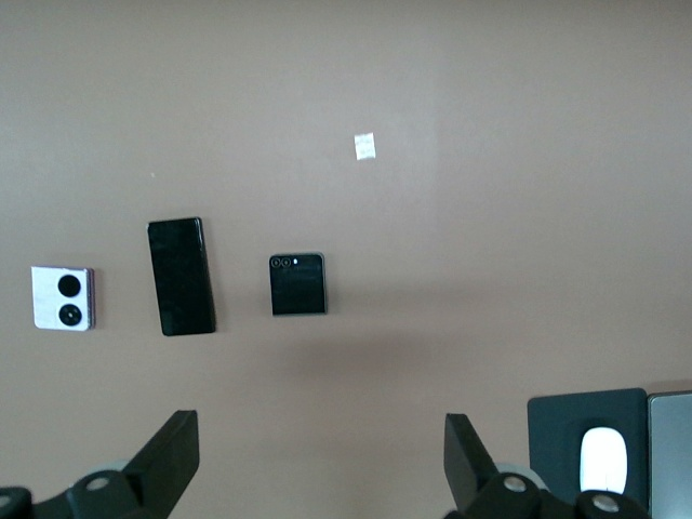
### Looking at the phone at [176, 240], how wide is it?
Maybe 7.4 cm.

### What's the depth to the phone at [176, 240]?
Depth: 55.0 cm.

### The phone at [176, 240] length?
I'd guess 15.3 cm.

